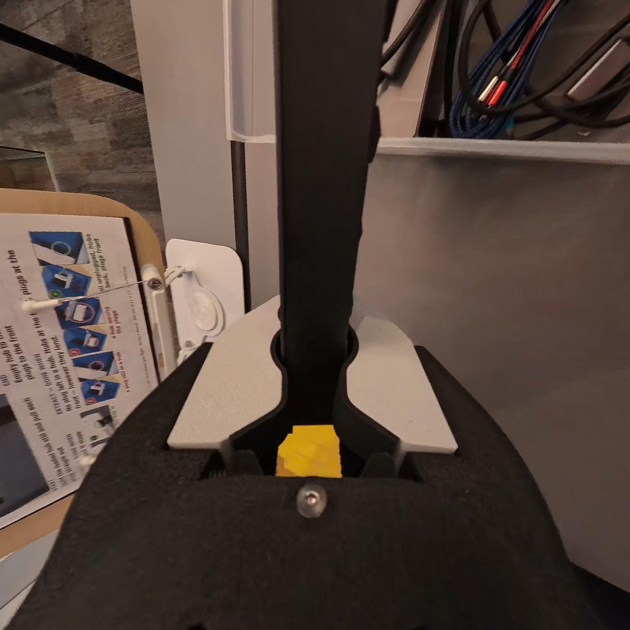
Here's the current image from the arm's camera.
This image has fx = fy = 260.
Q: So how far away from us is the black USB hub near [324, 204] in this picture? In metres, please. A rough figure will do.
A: About 0.06 m from the camera.
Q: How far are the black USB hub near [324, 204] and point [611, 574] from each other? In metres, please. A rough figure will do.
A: About 0.47 m apart.
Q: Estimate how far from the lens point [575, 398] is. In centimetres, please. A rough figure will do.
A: It's roughly 24 cm from the lens.
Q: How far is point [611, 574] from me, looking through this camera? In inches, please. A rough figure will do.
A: Point [611, 574] sits about 11 in away.
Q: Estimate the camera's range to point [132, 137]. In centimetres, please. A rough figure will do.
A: Point [132, 137] sits about 141 cm away.
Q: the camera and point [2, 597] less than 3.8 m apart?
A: yes
